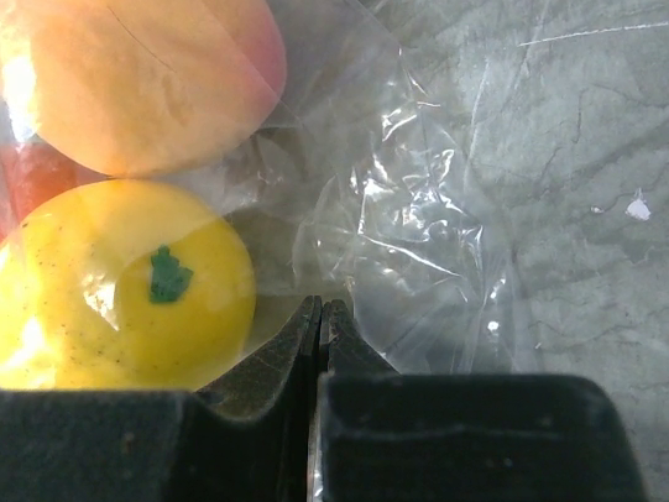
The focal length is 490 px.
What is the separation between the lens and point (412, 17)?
13.2 centimetres

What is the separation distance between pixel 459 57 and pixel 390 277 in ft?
0.207

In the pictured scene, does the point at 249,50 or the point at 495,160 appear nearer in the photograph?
the point at 495,160

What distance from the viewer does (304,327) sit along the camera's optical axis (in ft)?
0.373

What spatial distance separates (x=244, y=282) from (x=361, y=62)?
2.93 inches

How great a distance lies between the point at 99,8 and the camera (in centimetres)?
12.7

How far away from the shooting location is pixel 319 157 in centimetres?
15.6

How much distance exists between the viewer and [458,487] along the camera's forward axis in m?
0.030

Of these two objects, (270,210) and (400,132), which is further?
(270,210)

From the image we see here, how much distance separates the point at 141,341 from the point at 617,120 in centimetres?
12.6

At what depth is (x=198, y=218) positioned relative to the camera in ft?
0.470

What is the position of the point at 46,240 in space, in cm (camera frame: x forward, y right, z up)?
(12.9, -7.6, 0.3)

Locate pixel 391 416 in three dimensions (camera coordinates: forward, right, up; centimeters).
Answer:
(3.3, 0.4, -1.1)

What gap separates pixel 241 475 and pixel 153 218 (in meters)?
0.102

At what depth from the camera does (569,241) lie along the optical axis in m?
0.111

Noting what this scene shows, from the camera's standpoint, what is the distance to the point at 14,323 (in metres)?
0.130

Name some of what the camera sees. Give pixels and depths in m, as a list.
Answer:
- zip-top bag (421, 240): 0.136 m
- orange fruit (125, 59): 0.129 m
- yellow ball (113, 291): 0.126 m

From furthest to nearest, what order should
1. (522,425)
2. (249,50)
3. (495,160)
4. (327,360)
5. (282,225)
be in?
(282,225) → (249,50) → (495,160) → (327,360) → (522,425)
